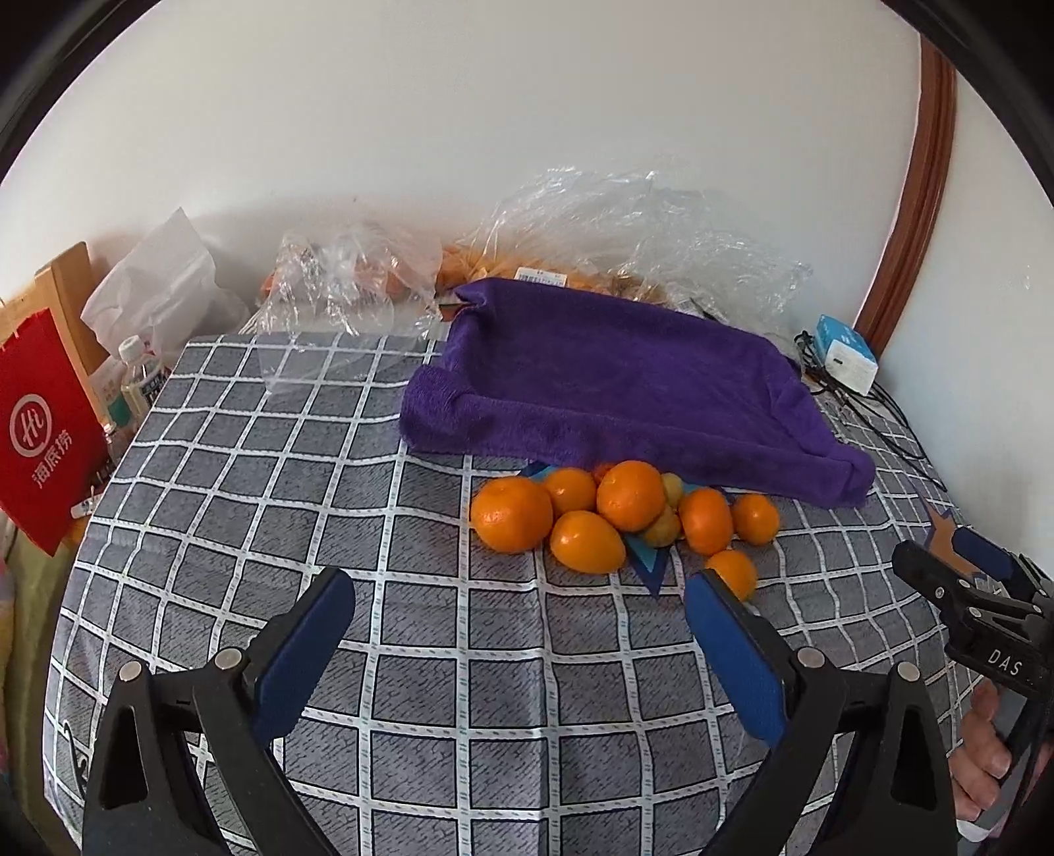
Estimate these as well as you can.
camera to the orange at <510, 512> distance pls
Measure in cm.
20.0 centimeters or so.
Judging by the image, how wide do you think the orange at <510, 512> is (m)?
The orange at <510, 512>: about 0.043 meters.
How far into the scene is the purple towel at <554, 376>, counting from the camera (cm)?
Roughly 32.7 centimeters from the viewpoint.
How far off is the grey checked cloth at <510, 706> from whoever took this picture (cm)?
It's 15.5 centimeters away.
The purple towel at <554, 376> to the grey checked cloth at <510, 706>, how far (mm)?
I'd say 248 millimeters.
